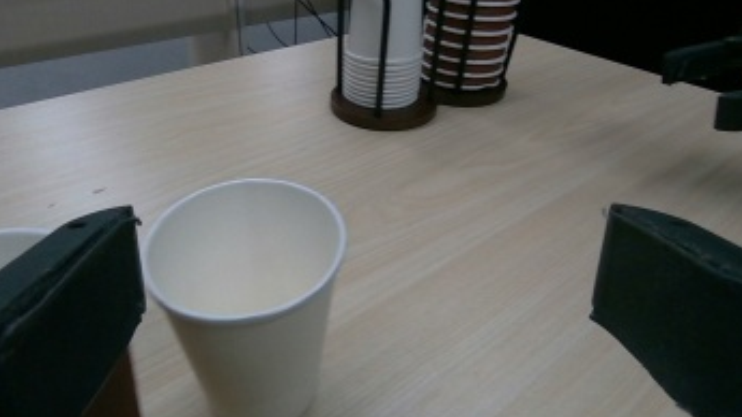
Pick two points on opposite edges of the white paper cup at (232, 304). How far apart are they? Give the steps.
True size: about 9.5 cm
Edge pixels: (212, 407), (257, 179)
Size in the image = sqrt((257 - 212)^2 + (407 - 179)^2) = 232 px
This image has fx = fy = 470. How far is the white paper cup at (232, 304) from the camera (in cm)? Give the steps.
Depth = focal length * true size / size in the image = 470 * 9.5 / 232 = 19.2 cm
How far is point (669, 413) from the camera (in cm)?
21.1
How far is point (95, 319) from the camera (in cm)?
7.2
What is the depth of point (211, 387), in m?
0.180
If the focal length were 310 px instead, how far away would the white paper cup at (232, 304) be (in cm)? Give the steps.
Depth = focal length * true size / size in the image = 310 * 9.5 / 232 = 12.7 cm
